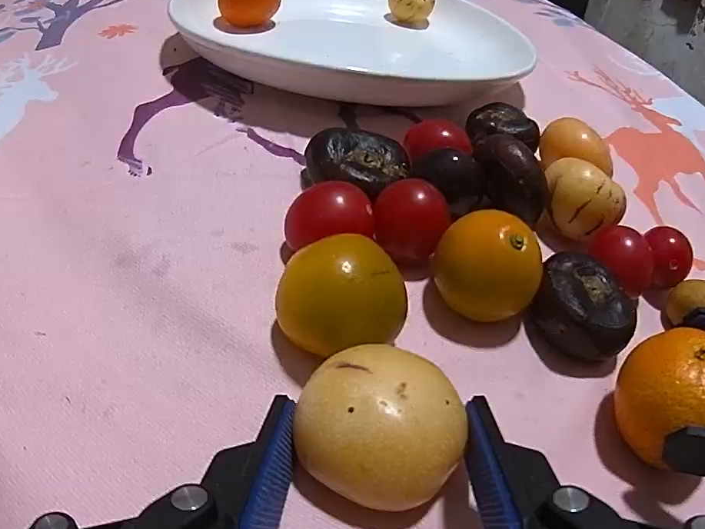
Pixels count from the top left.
[request] How wide must the gripper open to fit around the small speckled fruit at x=378, y=413, in millimetres? Answer in JSON.
[reply] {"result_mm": 40}
[request] Is it the yellow tomato at x=340, y=295 or the white oval plate that's closer to the camera? Answer in JSON.
[reply] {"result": "yellow tomato"}
[request] What's the depth to the big orange at x=682, y=378, in millimetres? Answer in JSON.
[reply] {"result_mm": 115}
[request] Report the depth value at the small speckled fruit at x=378, y=413. (Unit: millimetres) Answer in JSON.
[reply] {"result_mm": 101}
